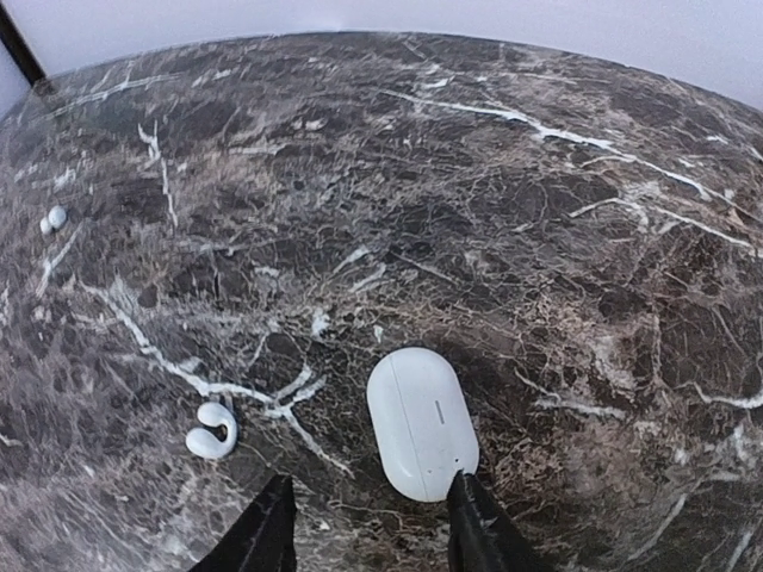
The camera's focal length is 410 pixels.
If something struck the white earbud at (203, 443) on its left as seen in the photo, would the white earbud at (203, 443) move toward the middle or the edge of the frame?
the middle
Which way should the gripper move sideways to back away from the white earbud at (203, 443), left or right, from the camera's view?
right
